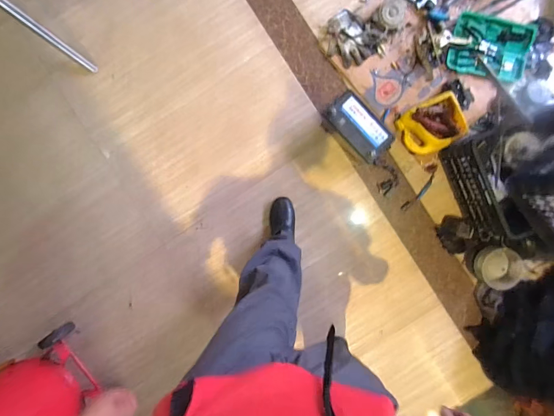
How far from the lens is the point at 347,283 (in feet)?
4.413

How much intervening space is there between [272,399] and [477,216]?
1059 mm

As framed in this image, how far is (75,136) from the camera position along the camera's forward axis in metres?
1.437

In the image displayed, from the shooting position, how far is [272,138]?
4.306 ft

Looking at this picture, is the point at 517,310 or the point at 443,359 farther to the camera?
the point at 443,359

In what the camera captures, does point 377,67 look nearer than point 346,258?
Yes

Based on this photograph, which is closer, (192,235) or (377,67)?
(377,67)

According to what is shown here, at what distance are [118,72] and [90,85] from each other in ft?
0.420

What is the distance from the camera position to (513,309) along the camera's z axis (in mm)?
1214

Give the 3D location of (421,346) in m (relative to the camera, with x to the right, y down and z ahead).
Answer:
(0.619, 0.587, 1.359)

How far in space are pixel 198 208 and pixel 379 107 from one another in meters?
0.824

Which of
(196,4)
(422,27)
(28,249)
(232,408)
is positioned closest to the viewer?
(232,408)

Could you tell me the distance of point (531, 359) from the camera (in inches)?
47.71

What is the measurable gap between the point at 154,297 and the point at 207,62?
98.4cm

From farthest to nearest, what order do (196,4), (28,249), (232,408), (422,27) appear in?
(28,249) → (196,4) → (422,27) → (232,408)

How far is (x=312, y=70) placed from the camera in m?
1.271

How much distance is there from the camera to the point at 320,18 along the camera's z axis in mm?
1250

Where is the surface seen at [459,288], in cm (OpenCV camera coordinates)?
(76.9, 33.8, 131.7)

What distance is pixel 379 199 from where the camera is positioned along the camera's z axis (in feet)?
4.214

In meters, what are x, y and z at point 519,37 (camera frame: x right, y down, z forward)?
(0.892, -0.628, 1.096)

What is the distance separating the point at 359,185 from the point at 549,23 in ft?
3.008

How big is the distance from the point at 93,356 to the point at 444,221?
5.008 feet

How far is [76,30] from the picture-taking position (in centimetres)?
137.8
